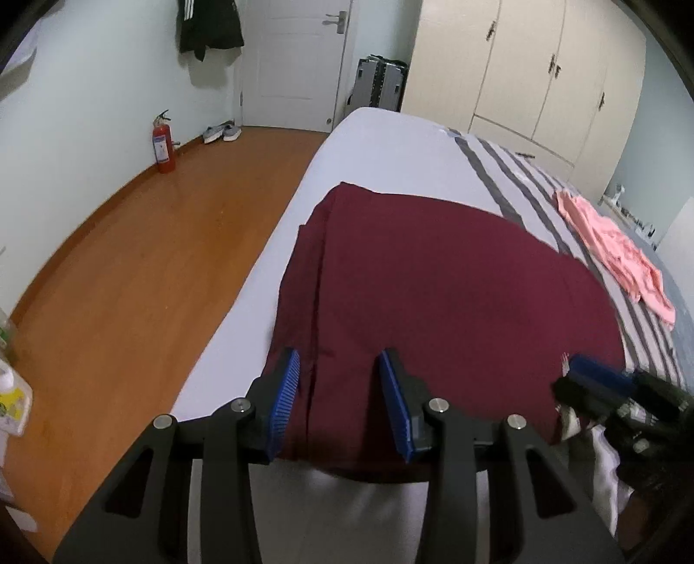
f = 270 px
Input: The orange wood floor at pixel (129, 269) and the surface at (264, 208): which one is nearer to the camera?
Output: the orange wood floor at pixel (129, 269)
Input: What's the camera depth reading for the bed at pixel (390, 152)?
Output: 43.1 cm
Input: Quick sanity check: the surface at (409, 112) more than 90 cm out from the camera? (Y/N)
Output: Y
